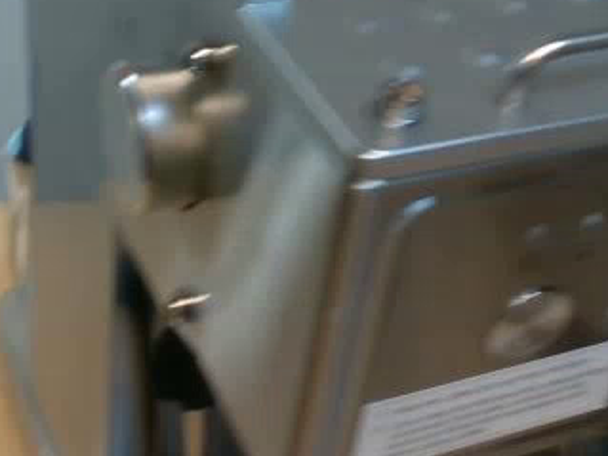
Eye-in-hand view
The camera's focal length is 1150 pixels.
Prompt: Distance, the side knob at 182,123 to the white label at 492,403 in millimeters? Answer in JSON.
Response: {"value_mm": 94}

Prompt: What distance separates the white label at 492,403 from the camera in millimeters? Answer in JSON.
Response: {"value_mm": 256}

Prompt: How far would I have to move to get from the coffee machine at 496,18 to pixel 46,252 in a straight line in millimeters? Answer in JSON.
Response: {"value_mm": 247}

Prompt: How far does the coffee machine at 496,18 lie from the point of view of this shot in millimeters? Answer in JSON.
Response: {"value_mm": 240}

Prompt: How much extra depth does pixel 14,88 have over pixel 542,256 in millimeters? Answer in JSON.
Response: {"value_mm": 946}

